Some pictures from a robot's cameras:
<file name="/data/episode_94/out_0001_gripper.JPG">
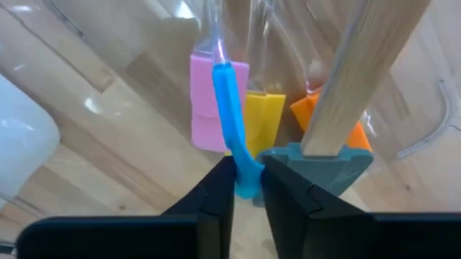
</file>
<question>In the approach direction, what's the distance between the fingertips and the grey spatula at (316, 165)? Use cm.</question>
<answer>roughly 0.7 cm</answer>
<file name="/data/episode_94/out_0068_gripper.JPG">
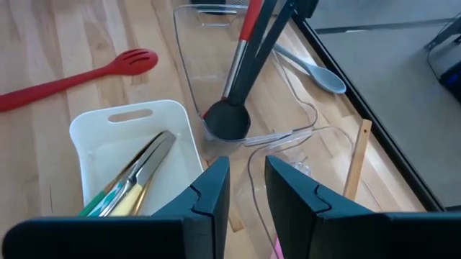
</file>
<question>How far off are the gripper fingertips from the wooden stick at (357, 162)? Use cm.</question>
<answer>roughly 27.6 cm</answer>
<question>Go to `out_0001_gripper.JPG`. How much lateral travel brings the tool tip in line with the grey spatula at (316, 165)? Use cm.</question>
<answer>right 3.3 cm</answer>
